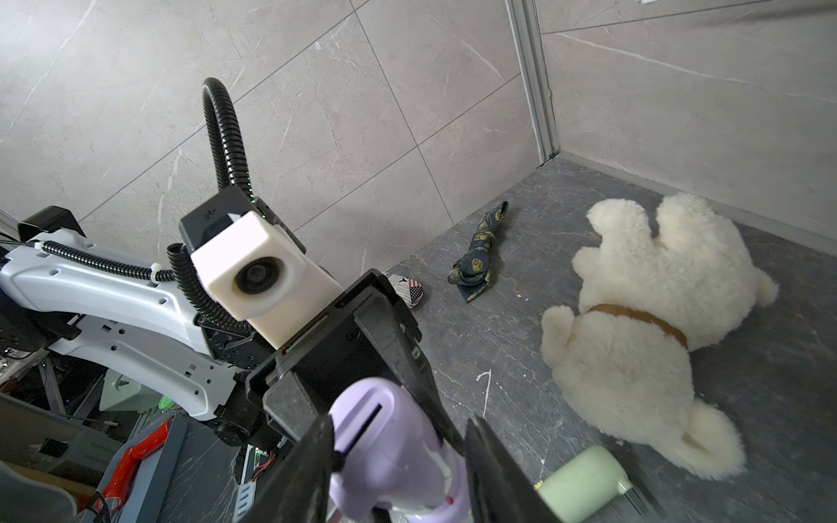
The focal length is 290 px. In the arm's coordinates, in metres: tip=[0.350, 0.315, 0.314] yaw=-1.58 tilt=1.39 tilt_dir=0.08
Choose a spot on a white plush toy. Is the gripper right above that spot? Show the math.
White plush toy: at (675, 287)
Going straight down, the gripper lands at: (411, 435)
Offset right in the image ≈ 0.192 m
Offset up in the image ≈ 0.164 m
Image right, in the arm's axes = (cos(yaw), sin(yaw)) = (cos(-1.58), sin(-1.58)) = (-0.009, -1.000)
Image up, in the arm's axes = (-sin(yaw), cos(yaw)) = (1.000, -0.009)
Move = offset right × image right + offset up × image up = 0.192 × (-0.009, -1.000) + 0.164 × (1.000, -0.009) = (0.162, -0.193) m
Target = tip + move = (0.350, 0.315) + (0.162, -0.193) = (0.512, 0.122) m
Length of the move = √(0.162² + (-0.193)²) = 0.252 m
Lined up (within 0.02 m)? 0.252 ≥ 0.02, so no
